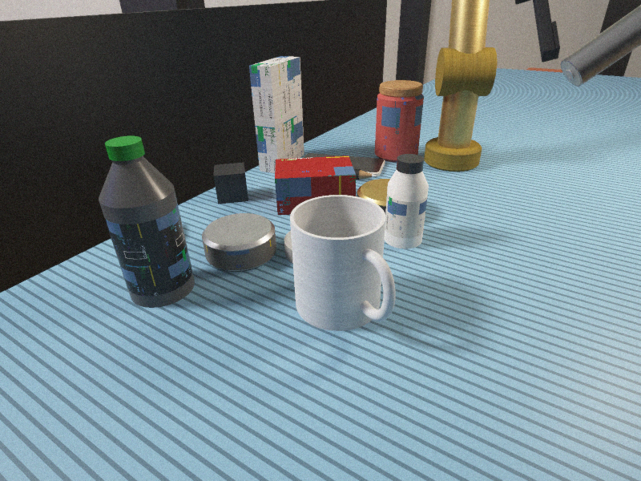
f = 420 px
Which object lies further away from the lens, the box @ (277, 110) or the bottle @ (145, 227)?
The box.
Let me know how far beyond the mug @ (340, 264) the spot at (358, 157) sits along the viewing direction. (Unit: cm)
41.0 cm.
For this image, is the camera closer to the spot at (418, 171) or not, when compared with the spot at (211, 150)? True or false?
True.
